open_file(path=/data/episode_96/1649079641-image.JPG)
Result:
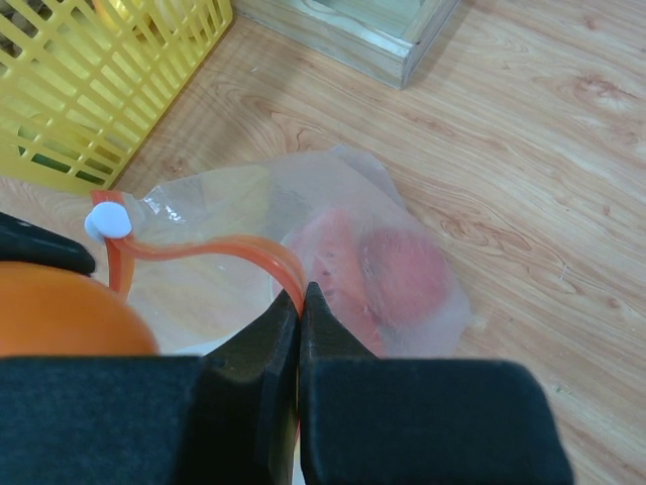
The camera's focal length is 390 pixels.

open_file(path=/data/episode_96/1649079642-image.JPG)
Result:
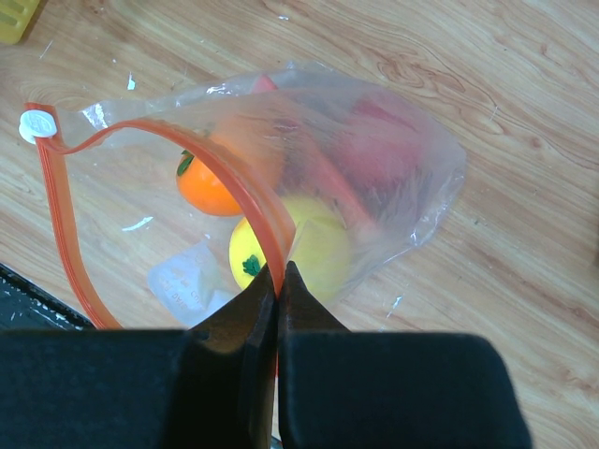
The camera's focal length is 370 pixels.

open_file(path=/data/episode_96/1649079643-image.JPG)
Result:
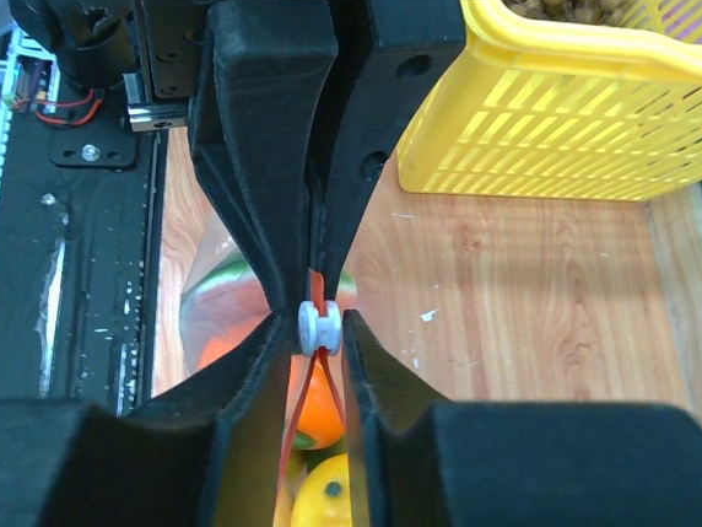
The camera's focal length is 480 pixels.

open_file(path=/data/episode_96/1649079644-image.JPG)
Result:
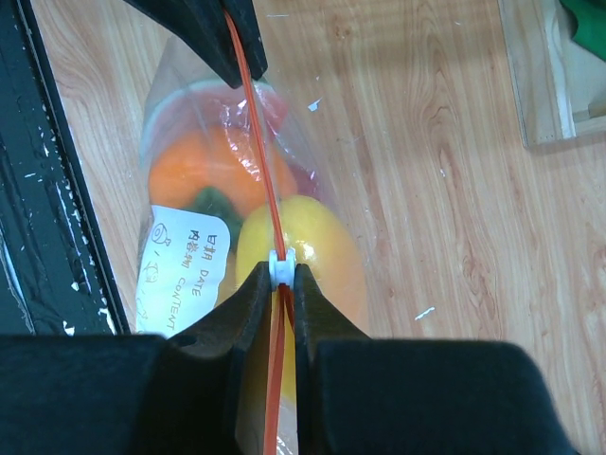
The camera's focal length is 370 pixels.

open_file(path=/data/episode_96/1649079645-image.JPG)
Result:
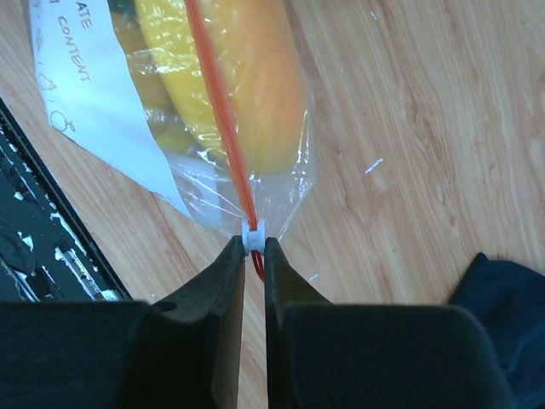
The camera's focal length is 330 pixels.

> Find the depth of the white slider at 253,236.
134 mm
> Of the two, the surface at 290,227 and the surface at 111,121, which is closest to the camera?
The surface at 111,121
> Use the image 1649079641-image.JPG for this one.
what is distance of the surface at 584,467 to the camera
313 mm
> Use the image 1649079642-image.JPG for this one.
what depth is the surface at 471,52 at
329 mm
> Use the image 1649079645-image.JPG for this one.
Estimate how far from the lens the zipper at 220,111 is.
138 mm
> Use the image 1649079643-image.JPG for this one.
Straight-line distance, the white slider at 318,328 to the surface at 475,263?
328 mm
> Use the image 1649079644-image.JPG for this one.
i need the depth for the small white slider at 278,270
131 mm
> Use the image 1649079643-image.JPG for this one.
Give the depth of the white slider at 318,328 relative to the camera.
133 mm
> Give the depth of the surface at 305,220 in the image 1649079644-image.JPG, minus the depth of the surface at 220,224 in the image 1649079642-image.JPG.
-190 mm
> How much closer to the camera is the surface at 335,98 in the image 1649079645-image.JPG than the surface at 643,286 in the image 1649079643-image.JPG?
116 mm
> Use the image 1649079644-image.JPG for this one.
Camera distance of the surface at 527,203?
429 mm
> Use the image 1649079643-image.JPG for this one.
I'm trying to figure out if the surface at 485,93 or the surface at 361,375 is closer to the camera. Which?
The surface at 361,375
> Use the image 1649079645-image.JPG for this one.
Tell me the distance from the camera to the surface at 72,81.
130 mm
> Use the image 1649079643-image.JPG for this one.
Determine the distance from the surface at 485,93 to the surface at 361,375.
220 mm
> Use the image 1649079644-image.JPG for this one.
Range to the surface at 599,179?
450 mm
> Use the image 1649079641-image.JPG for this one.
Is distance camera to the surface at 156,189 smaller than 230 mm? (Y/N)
N
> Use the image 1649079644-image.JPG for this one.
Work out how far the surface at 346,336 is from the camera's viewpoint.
77 mm
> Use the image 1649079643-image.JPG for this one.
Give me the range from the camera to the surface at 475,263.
437 mm
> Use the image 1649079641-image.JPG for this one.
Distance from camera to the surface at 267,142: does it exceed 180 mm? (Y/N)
Y
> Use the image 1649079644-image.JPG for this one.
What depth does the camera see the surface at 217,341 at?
74 mm
